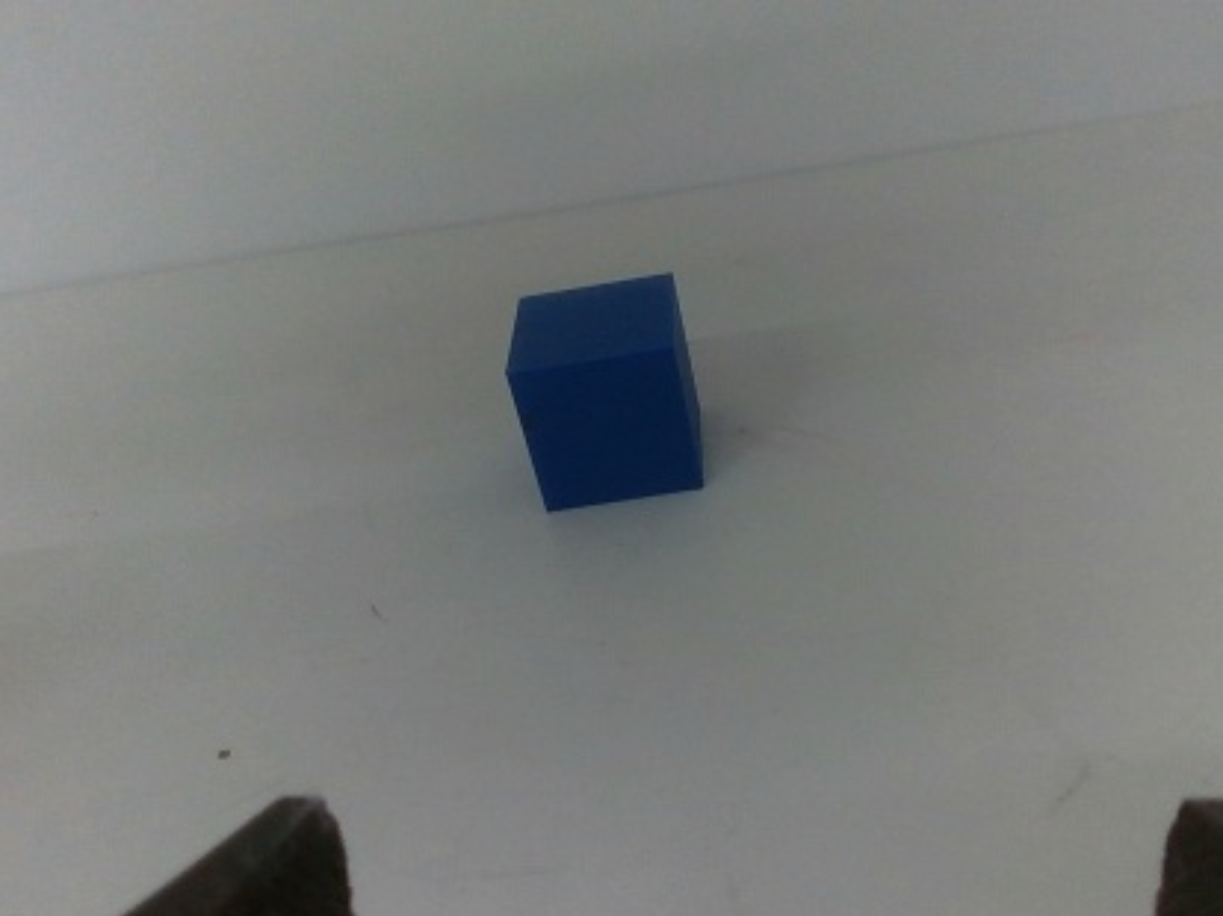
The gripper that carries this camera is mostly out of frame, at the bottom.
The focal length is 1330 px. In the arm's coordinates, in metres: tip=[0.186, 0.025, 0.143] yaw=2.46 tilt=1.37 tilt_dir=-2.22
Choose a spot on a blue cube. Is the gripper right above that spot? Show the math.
Blue cube: pixel (604, 388)
Going straight down, the gripper lands: below the picture
Offset right in the picture ≈ -0.047 m
Offset up in the picture ≈ 0.276 m
Picture right, in the arm's axes = (cos(yaw), sin(yaw)) = (cos(2.46), sin(2.46)) = (-0.777, 0.630)
Picture up, in the arm's axes = (-sin(yaw), cos(yaw)) = (-0.630, -0.777)
Move = offset right · picture right + offset up · picture up = -0.047 · (-0.777, 0.630) + 0.276 · (-0.630, -0.777) = (-0.137, -0.244) m
Target = tip + move = (0.186, 0.025) + (-0.137, -0.244) = (0.049, -0.219) m
Length of the move = √((-0.137)² + (-0.244)²) = 0.280 m
Lined up (within 0.02 m)? 0.280 ≥ 0.02, so no
